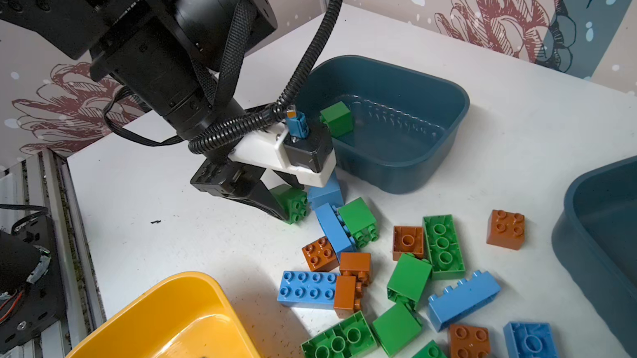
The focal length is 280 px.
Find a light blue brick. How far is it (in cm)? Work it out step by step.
Location: (305, 288)
Edges: (279, 288), (334, 291)
Size in pixels = sqrt((334 - 279)^2 + (291 - 288)^2) = 55 px
Real size ≈ 5.9 cm
Depth = focal length * real size / size in pixels = 280 * 5.9 / 55 = 30.0 cm
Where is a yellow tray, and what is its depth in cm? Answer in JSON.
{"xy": [181, 324], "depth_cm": 29.9}
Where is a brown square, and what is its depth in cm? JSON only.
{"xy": [407, 242], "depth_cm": 31.1}
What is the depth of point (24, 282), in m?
0.352
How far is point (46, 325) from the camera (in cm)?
33.2
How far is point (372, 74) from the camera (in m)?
0.438
